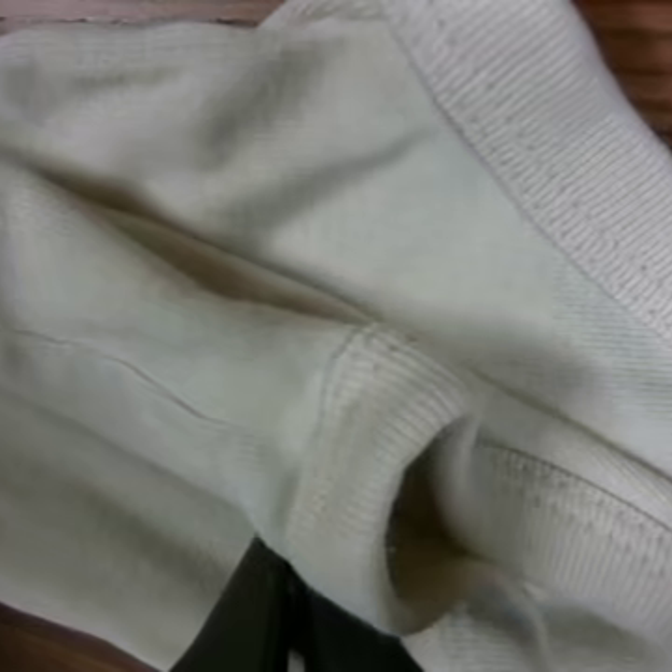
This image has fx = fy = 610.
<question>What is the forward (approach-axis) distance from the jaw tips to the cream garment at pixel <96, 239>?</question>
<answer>1.9 centimetres</answer>
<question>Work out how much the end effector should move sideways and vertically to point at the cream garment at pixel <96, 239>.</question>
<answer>left by 3.3 centimetres, up by 4.5 centimetres</answer>
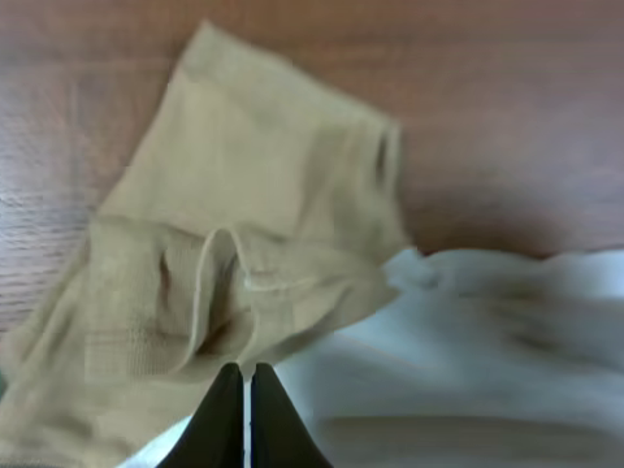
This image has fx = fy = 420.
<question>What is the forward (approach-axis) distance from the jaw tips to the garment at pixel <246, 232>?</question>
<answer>5.8 centimetres</answer>
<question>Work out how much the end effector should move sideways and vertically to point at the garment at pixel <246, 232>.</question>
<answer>left by 0.1 centimetres, up by 1.0 centimetres</answer>
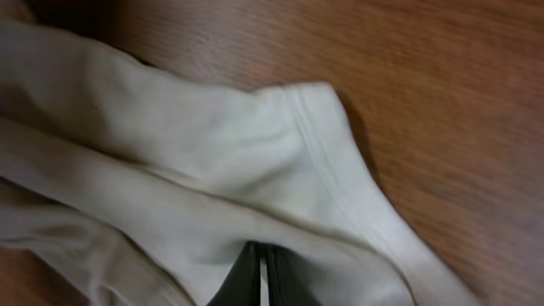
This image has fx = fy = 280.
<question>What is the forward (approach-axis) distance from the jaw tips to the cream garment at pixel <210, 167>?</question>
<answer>2.3 centimetres</answer>
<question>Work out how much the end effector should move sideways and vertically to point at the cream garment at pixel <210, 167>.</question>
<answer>left by 2.3 centimetres, up by 2.1 centimetres</answer>
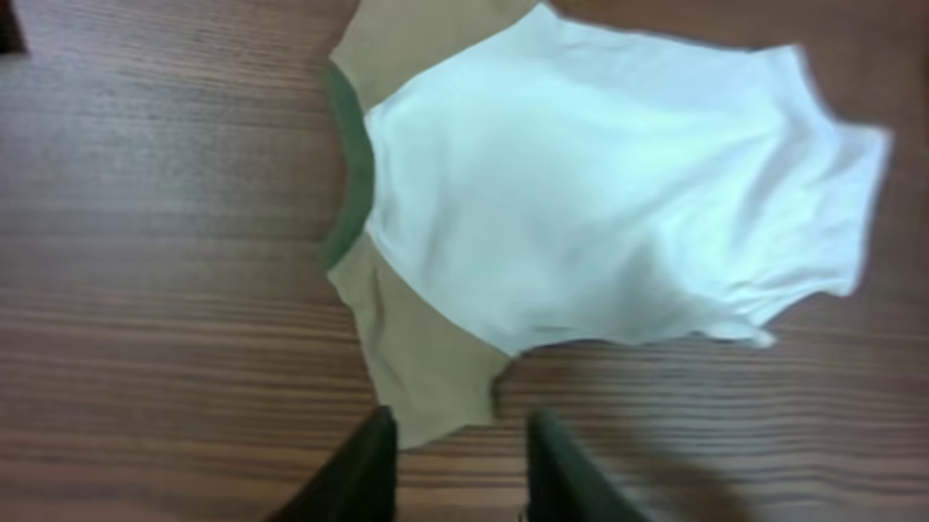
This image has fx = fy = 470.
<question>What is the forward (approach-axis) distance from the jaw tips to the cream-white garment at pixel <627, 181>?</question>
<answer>24.1 centimetres</answer>
